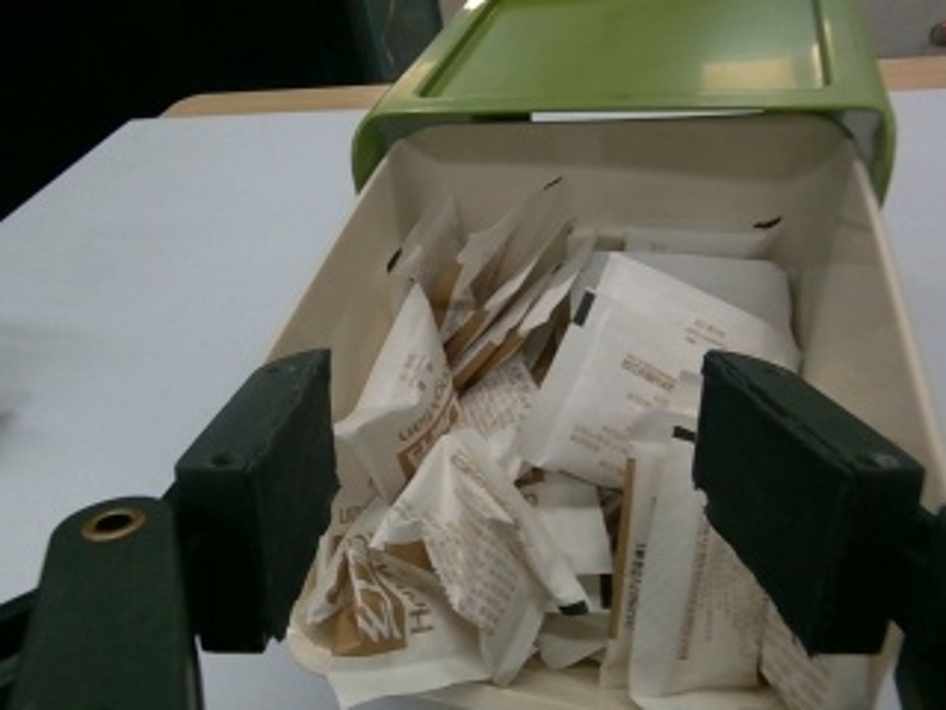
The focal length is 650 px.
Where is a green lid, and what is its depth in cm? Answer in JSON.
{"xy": [527, 54], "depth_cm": 21.7}
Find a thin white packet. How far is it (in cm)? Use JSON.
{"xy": [388, 433], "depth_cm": 18.4}
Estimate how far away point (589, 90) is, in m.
0.188
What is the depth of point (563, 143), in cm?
20.0
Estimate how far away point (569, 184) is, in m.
0.209
